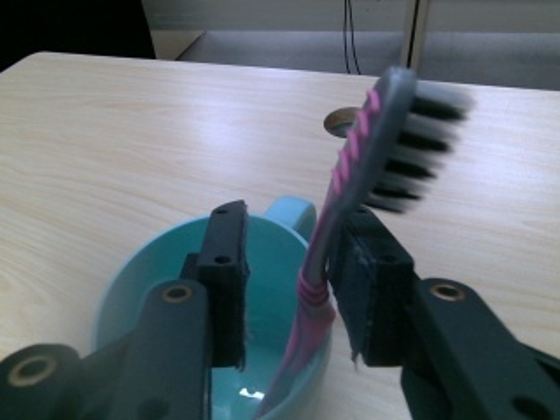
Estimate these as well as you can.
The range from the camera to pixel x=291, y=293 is 18 cm.
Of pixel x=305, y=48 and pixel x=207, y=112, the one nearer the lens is pixel x=207, y=112.
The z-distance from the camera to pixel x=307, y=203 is 18 cm.
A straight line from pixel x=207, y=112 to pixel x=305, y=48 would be 135 cm long.
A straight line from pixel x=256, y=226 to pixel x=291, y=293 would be 4 cm long.
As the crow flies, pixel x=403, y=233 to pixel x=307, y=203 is 12 cm.
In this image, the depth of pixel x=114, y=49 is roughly 126 cm.
